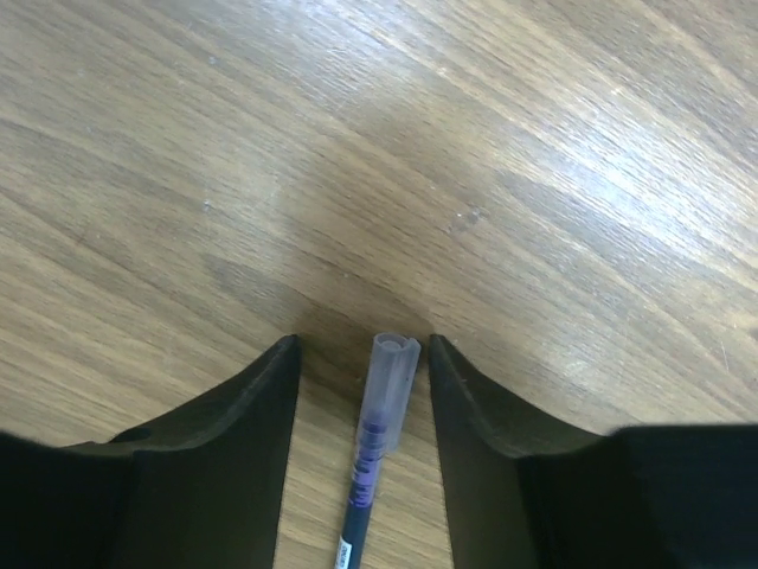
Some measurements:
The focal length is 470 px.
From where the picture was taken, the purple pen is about 14.3cm away.
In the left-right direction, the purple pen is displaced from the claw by 1.0cm to the right.
